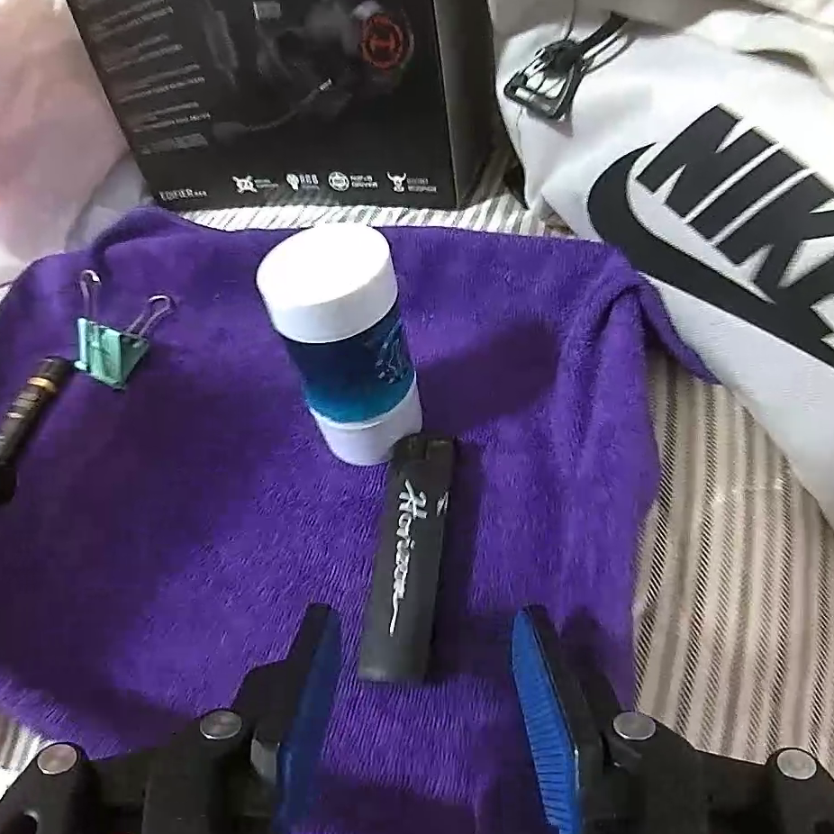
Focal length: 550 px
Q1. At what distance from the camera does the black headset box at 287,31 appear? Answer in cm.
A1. 18.8 centimeters

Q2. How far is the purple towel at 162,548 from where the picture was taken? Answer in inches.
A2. 7.1 inches

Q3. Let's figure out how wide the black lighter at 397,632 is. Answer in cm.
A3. 1.8 centimeters

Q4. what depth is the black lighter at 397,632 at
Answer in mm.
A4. 146 millimeters

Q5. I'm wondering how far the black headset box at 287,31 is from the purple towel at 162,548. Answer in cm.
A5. 23.3 centimeters

